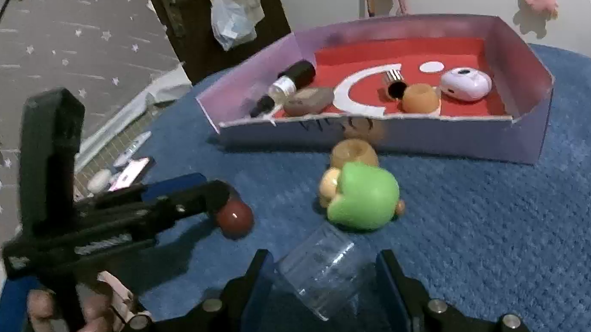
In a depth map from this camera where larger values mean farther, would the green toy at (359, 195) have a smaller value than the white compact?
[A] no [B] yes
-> [B]
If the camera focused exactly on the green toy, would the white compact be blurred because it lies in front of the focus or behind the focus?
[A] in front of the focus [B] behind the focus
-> [B]
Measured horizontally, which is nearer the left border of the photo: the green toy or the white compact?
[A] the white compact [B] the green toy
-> [B]
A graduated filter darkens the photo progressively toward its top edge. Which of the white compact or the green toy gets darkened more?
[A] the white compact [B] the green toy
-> [A]
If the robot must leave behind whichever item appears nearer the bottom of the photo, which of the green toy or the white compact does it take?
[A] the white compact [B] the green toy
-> [A]
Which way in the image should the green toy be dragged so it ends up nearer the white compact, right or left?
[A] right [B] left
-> [A]
